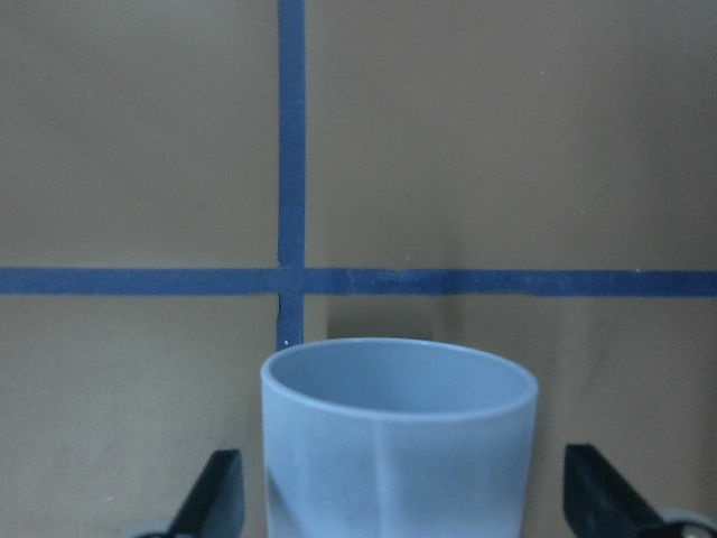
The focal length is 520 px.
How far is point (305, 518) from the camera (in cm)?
12.7
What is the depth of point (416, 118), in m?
0.197
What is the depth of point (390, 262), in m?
0.196
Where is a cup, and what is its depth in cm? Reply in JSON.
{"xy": [399, 437], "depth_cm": 12.0}
